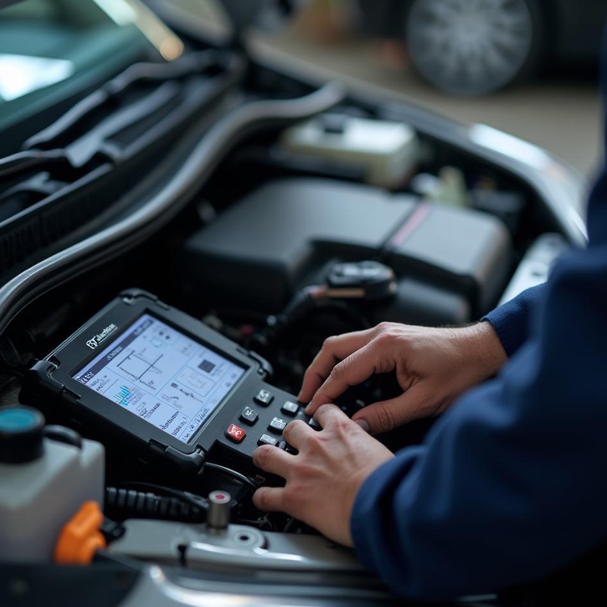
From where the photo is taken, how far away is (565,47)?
392 centimetres

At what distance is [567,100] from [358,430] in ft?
12.1

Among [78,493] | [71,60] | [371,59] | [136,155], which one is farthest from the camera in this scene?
[371,59]

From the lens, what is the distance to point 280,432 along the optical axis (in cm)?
96

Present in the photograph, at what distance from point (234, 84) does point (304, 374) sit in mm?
844

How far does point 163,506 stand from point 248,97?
3.58 feet

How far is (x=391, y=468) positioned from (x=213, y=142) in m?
0.79

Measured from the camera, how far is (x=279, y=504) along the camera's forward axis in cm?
83

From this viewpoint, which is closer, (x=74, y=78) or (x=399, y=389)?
(x=399, y=389)

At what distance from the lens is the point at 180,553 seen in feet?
2.51

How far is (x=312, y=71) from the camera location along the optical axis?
1.95m

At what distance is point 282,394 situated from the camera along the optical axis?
1028 mm

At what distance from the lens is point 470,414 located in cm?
67

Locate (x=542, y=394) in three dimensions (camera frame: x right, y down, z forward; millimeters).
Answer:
(184, 70, 626)

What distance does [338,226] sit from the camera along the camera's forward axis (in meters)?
1.33

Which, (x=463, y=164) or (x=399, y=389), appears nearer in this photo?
(x=399, y=389)

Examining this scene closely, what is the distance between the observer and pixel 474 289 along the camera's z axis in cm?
125

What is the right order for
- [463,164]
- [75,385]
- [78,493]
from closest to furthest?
1. [78,493]
2. [75,385]
3. [463,164]

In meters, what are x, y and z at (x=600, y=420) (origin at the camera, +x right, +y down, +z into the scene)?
(0.22, 0.09, 0.61)

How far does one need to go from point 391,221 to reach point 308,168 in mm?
327

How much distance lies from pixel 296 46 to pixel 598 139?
7.31 feet

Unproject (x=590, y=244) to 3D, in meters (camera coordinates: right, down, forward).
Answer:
(0.23, -0.05, 0.66)
